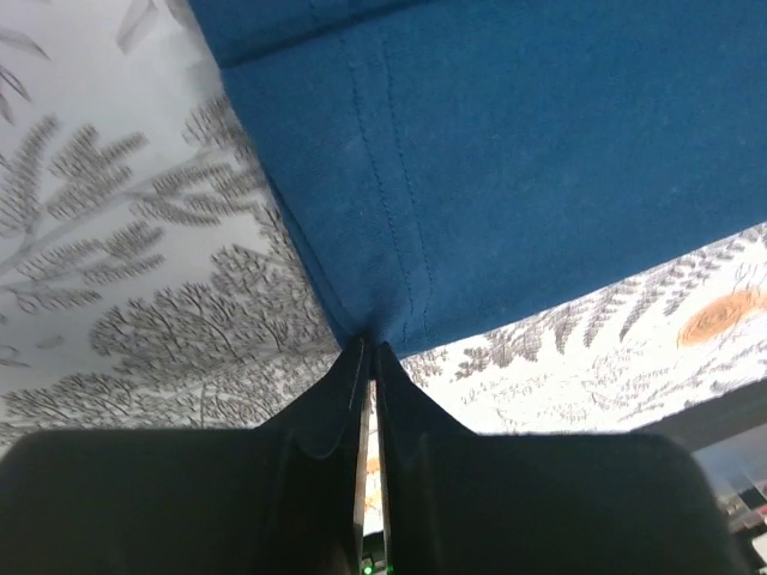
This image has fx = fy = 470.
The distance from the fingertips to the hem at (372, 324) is 1 cm.
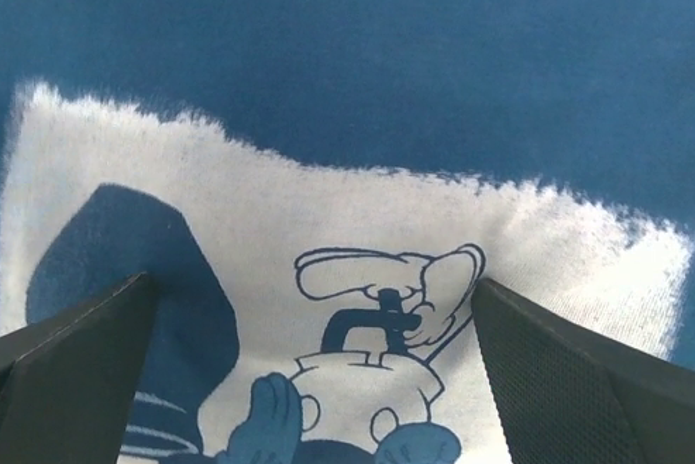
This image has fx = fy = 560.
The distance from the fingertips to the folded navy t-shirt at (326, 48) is 6 cm.
